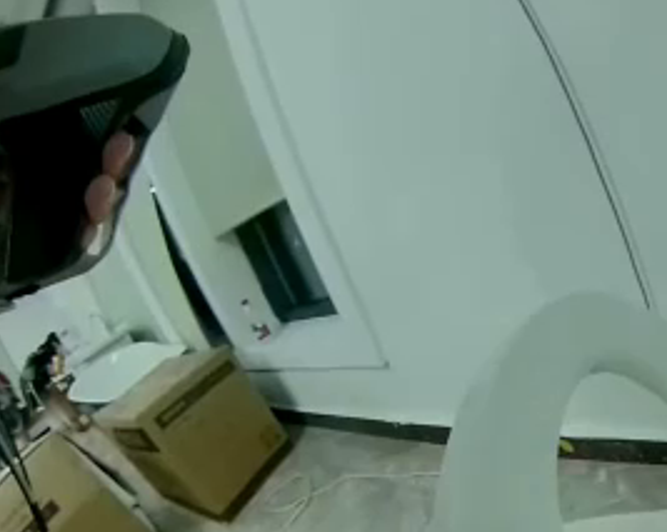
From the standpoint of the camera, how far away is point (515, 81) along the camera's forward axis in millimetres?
689

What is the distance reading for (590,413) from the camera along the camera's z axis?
788mm

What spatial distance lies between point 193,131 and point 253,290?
28.84 inches

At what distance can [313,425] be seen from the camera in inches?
69.23

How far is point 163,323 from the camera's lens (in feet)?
7.34

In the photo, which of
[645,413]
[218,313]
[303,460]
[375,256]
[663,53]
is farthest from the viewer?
[218,313]

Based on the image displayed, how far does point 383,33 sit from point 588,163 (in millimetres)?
552

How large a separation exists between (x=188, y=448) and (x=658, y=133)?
5.651ft

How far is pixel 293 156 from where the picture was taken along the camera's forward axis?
1200mm

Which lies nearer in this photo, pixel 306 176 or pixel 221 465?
pixel 306 176

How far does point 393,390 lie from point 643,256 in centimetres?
95.1

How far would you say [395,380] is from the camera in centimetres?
126.8

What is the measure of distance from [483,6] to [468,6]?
33 mm

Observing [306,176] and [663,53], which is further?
[306,176]

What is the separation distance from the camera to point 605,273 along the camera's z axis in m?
0.67

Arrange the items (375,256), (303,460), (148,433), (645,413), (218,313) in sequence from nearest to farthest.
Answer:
(645,413), (375,256), (148,433), (303,460), (218,313)

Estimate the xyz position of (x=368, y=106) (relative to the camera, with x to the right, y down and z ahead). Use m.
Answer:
(0.068, -0.397, 0.960)

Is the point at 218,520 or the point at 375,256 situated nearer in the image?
the point at 375,256

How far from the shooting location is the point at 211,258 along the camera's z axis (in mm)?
1788

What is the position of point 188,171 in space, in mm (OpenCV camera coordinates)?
(-601, -392, 1668)

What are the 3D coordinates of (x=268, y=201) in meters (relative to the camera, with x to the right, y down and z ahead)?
(-0.230, -0.228, 1.434)

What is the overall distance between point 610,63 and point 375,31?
53.0 centimetres

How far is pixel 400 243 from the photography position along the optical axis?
103.5cm
